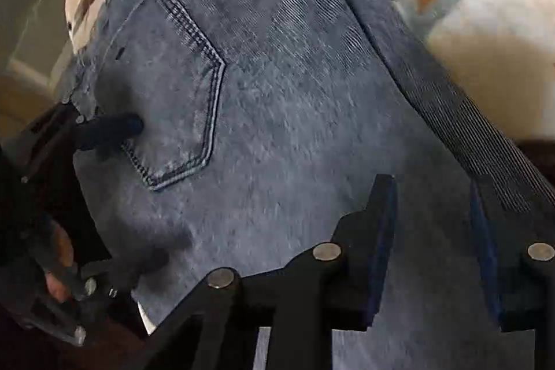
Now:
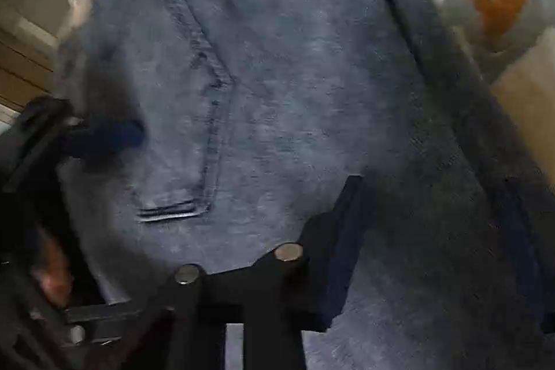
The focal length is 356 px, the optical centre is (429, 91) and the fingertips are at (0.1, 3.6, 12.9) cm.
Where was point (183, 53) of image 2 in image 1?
[184, 44]
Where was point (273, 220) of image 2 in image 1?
[260, 157]
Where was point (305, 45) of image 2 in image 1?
[280, 25]
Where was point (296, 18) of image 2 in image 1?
[273, 8]
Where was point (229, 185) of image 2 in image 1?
[225, 137]
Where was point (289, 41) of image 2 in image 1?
[269, 25]
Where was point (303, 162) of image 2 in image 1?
[281, 110]
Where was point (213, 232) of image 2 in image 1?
[212, 178]
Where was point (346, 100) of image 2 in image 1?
[313, 60]
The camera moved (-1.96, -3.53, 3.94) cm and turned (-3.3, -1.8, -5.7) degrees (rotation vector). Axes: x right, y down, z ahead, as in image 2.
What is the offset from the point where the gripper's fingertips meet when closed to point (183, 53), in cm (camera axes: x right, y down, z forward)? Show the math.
Same point in image 1: (184, 44)
Lens distortion: too large to triangulate
Depth by eye ~ 14.8 cm
Right of the camera ~ -12.4 cm
Down from the camera ~ -1.9 cm
Offset = (right, down, depth) - fingertips = (-12.4, -1.9, 14.8) - (0.1, 3.6, 12.9) = (-12.5, -5.5, 1.9) cm
Between the fingers? no
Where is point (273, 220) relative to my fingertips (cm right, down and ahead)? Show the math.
Same point in image 1: (260, 157)
Lens distortion: too large to triangulate
Depth by eye ~ 12.5 cm
Right of the camera ~ -6.2 cm
Down from the camera ~ 5.1 cm
Offset = (right, down, depth) - fingertips = (-6.2, 5.1, 12.5) - (0.1, 3.6, 12.9) = (-6.3, 1.5, -0.4) cm
Between the fingers? no
